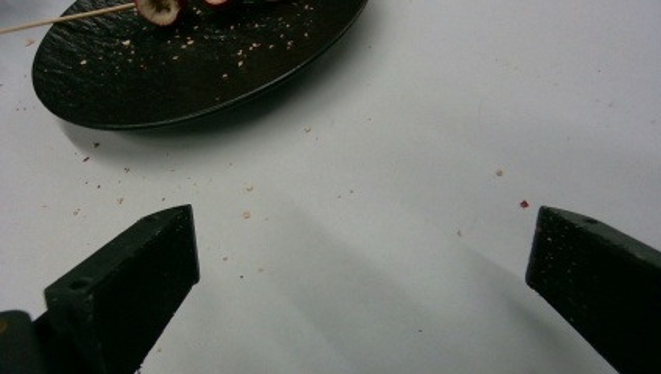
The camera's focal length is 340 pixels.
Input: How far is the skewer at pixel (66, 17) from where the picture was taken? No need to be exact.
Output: 22 cm
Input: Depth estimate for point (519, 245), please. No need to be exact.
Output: 11 cm
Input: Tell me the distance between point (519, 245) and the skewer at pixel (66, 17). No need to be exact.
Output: 29 cm
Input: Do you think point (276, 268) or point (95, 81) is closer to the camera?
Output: point (276, 268)
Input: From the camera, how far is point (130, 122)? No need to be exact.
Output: 15 cm
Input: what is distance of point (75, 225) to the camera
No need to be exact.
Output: 16 cm
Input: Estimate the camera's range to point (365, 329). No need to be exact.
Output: 11 cm
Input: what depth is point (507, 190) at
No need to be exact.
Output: 13 cm
